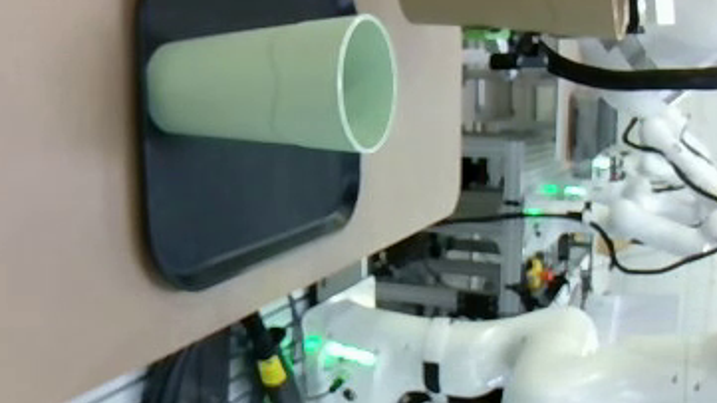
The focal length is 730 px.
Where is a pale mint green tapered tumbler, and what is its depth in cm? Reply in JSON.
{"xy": [310, 84], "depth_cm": 41.5}
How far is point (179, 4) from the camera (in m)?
0.508
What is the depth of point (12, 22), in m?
0.374
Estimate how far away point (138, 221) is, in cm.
49.4
